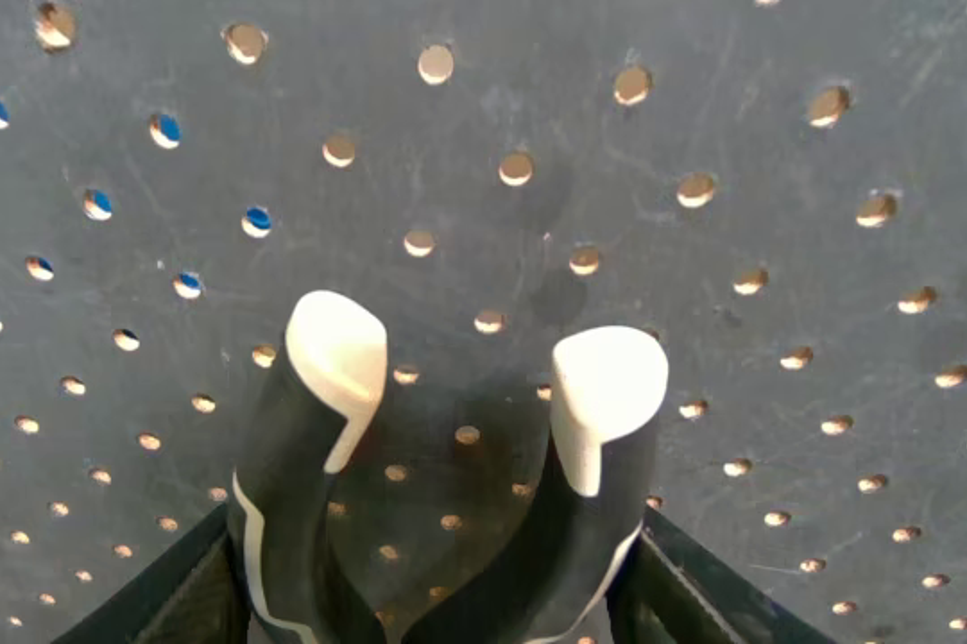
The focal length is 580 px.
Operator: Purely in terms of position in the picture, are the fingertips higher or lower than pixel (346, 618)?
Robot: higher
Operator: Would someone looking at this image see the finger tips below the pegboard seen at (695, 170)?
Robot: yes
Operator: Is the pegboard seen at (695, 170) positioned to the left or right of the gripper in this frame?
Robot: right
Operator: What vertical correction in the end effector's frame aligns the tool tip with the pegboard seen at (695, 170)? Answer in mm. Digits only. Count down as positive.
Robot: -58
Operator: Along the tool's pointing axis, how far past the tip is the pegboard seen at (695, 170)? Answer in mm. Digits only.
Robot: 16
